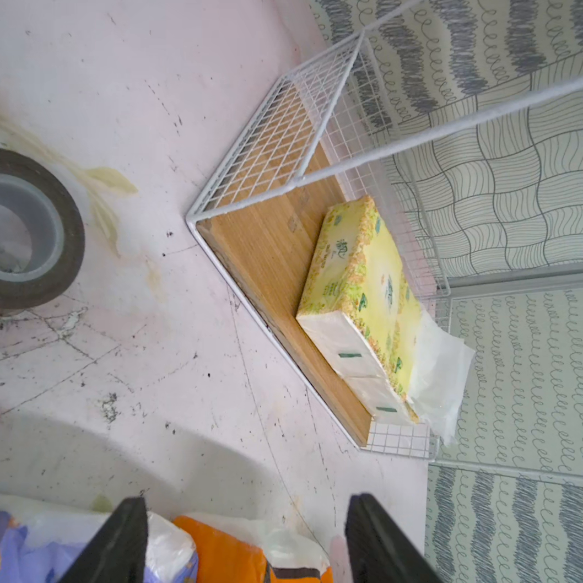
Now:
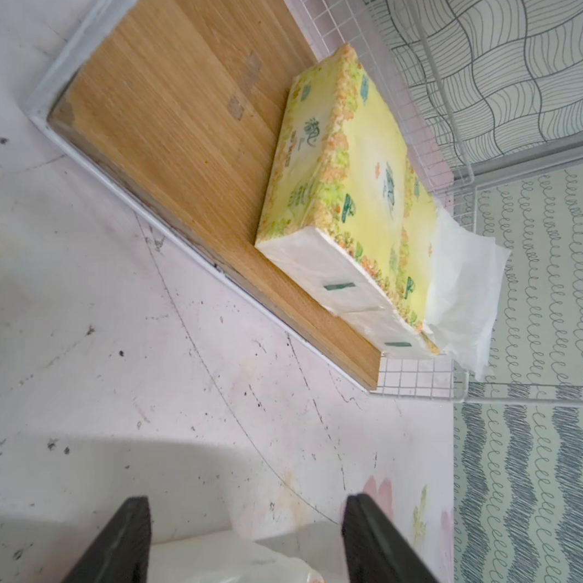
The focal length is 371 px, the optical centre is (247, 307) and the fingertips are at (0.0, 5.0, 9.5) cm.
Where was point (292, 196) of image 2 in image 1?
[326, 288]
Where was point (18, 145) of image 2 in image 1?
[177, 237]
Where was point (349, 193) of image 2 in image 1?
[364, 293]
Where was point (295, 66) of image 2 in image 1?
[329, 199]
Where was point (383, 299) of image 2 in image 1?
[380, 370]
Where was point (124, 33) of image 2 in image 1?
[239, 176]
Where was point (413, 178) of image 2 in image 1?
[405, 287]
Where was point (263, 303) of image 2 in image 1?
[294, 359]
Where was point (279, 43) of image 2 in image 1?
[321, 184]
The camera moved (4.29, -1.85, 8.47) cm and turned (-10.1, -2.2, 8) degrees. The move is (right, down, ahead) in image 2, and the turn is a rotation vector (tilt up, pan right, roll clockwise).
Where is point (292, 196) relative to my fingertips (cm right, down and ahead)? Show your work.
In image 1: (326, 288)
Lens distortion: small
With the camera's turn undone = (326, 288) rotated by (10.1, 2.2, -8) degrees = (335, 208)
Disparity in x = 335 - 292 = 43 px
Pixels from centre = 335 - 247 = 88 px
Depth = (focal length * move right - pixels from centre * move ahead) / disparity = (371 * 4.29 - 88 * 8.47) / 43 = (1591.59 - 745.36) / 43 = 846.23 / 43 = 19.7 cm
Right of the camera: about 2.3 cm
Down from the camera: about -5.5 cm
Offset = (right, down, depth) - fingertips = (2.3, -5.5, 19.7) - (0.0, 5.0, 9.5) = (2.3, -10.5, 10.2) cm
Between the fingers? no
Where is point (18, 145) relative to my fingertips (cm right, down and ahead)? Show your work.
In image 1: (177, 237)
Lens distortion: small
With the camera's turn undone = (177, 237) rotated by (10.1, 2.2, -8) degrees = (175, 177)
Disparity in x = 175 - 18 = 157 px
Pixels from centre = 175 - 247 = -72 px
Depth = (focal length * move right - pixels from centre * move ahead) / disparity = (371 * 4.29 - (-72) * 8.47) / 157 = (1591.59 - (-609.84)) / 157 = 2201.43 / 157 = 14.0 cm
Right of the camera: about -8.7 cm
Down from the camera: about -5.7 cm
Offset = (right, down, depth) - fingertips = (-8.7, -5.7, 14.0) - (0.0, 5.0, 9.5) = (-8.7, -10.7, 4.5) cm
Between the fingers? no
